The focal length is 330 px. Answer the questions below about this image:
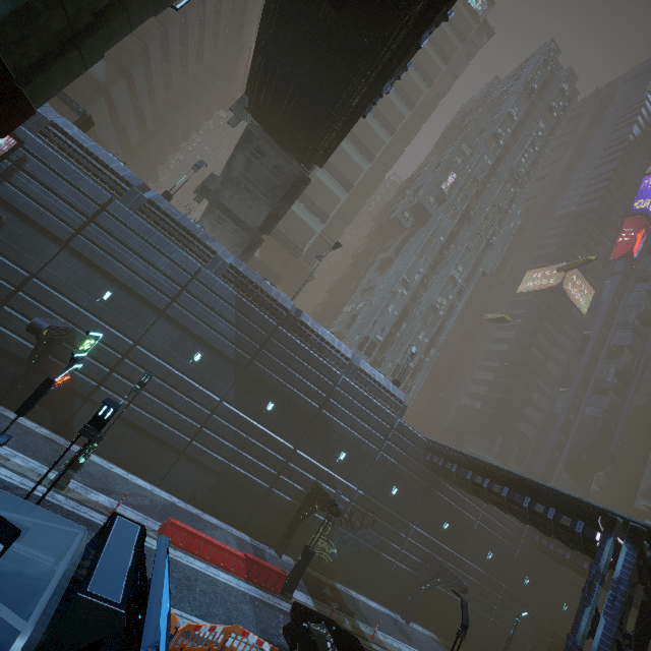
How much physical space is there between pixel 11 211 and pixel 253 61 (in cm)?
1483

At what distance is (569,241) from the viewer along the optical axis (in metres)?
62.9

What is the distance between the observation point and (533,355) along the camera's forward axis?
53906mm

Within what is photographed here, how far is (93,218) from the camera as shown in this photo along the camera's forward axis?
1842 cm

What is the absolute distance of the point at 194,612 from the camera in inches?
467

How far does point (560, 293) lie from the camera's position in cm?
5825

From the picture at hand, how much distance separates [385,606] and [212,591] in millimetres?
17472

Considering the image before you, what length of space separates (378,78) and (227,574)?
2338 centimetres

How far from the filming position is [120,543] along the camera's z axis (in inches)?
186

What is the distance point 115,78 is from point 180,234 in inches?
940

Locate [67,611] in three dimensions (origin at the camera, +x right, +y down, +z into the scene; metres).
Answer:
(-2.78, 3.09, 3.51)

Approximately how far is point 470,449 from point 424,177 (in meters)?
43.7

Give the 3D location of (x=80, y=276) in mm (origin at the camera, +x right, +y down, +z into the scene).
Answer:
(-13587, -2740, 18078)

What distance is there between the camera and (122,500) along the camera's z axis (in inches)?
609

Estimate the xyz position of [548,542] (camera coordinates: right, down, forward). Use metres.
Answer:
(19.79, 19.24, 28.84)

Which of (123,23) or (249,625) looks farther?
(249,625)

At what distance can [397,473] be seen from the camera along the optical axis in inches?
989

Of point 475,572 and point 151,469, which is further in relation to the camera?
point 475,572

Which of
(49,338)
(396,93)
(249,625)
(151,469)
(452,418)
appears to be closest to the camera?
(249,625)

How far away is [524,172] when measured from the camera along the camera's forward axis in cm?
5388

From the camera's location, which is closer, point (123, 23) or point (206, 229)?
point (123, 23)

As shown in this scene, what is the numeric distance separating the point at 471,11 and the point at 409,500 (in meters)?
74.8

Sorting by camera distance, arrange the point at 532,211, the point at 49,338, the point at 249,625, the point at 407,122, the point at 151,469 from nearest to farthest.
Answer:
1. the point at 249,625
2. the point at 49,338
3. the point at 151,469
4. the point at 407,122
5. the point at 532,211
